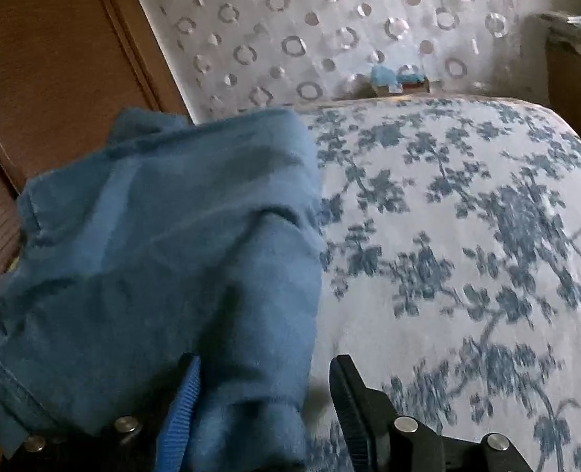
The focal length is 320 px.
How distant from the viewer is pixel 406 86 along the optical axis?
176.7 cm

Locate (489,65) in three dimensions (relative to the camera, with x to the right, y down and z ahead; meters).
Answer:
(1.294, -1.161, 1.636)

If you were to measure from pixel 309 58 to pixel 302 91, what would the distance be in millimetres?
254

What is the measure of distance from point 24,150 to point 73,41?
1.523 feet

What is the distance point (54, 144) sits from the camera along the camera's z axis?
760mm

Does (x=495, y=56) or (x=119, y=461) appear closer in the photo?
(x=119, y=461)

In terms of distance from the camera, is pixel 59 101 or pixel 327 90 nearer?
pixel 59 101

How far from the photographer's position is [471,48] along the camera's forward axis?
1612 millimetres

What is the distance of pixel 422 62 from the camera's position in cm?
180.2

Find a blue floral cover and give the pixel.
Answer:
(504,250)

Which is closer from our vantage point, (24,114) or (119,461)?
(119,461)

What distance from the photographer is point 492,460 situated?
0.180ft

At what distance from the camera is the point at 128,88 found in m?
1.077

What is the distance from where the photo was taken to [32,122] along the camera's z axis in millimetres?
682

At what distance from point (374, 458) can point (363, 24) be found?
2252 mm

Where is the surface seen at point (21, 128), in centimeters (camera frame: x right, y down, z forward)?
(-72.4, -33.9, 64.7)

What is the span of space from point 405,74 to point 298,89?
28.95 inches

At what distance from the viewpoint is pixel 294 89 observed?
2134mm
